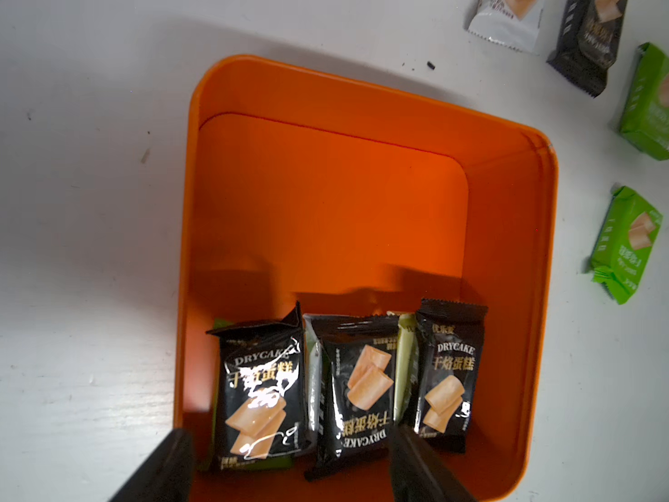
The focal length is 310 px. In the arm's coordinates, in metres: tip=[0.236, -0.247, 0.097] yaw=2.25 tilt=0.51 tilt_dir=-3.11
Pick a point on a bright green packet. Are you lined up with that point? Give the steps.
Bright green packet: pixel (632, 226)
Spot straight below the gripper: (258, 373)
Offset right in the picture ≈ 0.313 m
Offset up in the picture ≈ 0.070 m
Picture right, in the arm's axes = (cos(yaw), sin(yaw)) = (cos(2.25), sin(2.25)) = (-0.628, 0.778)
Picture up, in the arm's axes = (-sin(yaw), cos(yaw)) = (-0.778, -0.628)
Move = offset right × picture right + offset up × picture up = 0.313 × (-0.628, 0.778) + 0.070 × (-0.778, -0.628) = (-0.251, 0.200) m
Goal = tip + move = (0.236, -0.247) + (-0.251, 0.200) = (-0.015, -0.047) m
Distance to move = √((-0.251)² + 0.200²) = 0.321 m
Lined up (within 0.02 m)? 0.321 ≥ 0.02, so no
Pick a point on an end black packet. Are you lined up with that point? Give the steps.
End black packet: pixel (584, 57)
Spot straight below the gripper: (258, 373)
Offset right in the picture ≈ 0.246 m
Offset up in the picture ≈ 0.183 m
Picture right, in the arm's axes = (cos(yaw), sin(yaw)) = (cos(2.25), sin(2.25)) = (-0.628, 0.778)
Picture up, in the arm's axes = (-sin(yaw), cos(yaw)) = (-0.778, -0.628)
Move = offset right × picture right + offset up × picture up = 0.246 × (-0.628, 0.778) + 0.183 × (-0.778, -0.628) = (-0.297, 0.076) m
Goal = tip + move = (0.236, -0.247) + (-0.297, 0.076) = (-0.061, -0.171) m
Distance to move = √((-0.297)² + 0.076²) = 0.307 m
Lined up (within 0.02 m)? 0.307 ≥ 0.02, so no
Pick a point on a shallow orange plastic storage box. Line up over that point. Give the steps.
Shallow orange plastic storage box: pixel (369, 197)
Spot straight below the gripper: (258, 373)
Offset right in the picture ≈ 0.077 m
Offset up in the picture ≈ 0.084 m
Picture right, in the arm's axes = (cos(yaw), sin(yaw)) = (cos(2.25), sin(2.25)) = (-0.628, 0.778)
Picture up, in the arm's axes = (-sin(yaw), cos(yaw)) = (-0.778, -0.628)
Move = offset right × picture right + offset up × picture up = 0.077 × (-0.628, 0.778) + 0.084 × (-0.778, -0.628) = (-0.114, 0.007) m
Goal = tip + move = (0.236, -0.247) + (-0.114, 0.007) = (0.122, -0.240) m
Distance to move = √((-0.114)² + 0.007²) = 0.114 m
Lined up to begin with (within 0.02 m)? 0.114 ≥ 0.02, so no
